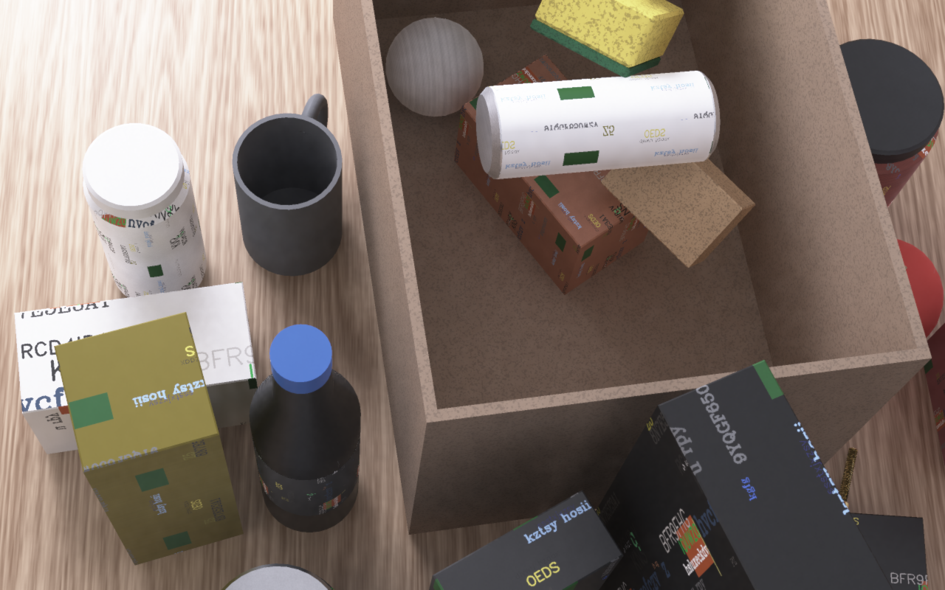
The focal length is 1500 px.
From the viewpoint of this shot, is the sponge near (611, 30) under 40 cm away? No
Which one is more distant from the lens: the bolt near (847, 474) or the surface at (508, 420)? The bolt near (847, 474)
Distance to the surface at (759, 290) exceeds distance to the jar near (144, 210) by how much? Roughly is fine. Around 15 cm
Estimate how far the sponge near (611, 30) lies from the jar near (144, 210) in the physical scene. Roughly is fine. Around 28 cm
